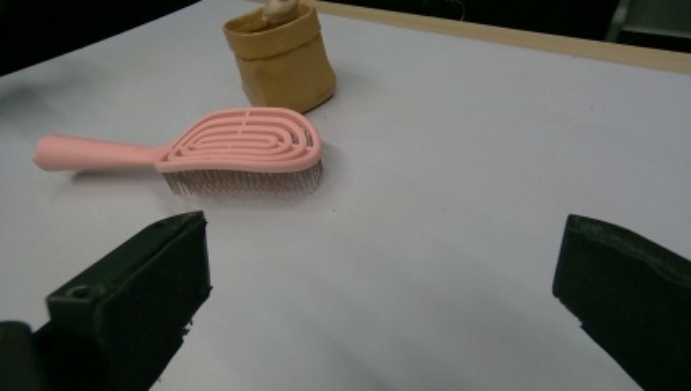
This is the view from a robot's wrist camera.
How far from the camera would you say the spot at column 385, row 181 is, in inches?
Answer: Approximately 9.7 in
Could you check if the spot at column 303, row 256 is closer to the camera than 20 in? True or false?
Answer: True
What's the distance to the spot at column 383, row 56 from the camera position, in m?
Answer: Approximately 0.387 m
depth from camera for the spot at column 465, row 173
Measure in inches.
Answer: Approximately 9.5 in
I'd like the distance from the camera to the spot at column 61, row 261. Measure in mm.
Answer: Approximately 233 mm
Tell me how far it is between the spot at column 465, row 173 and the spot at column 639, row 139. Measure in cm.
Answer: Approximately 12.4 cm
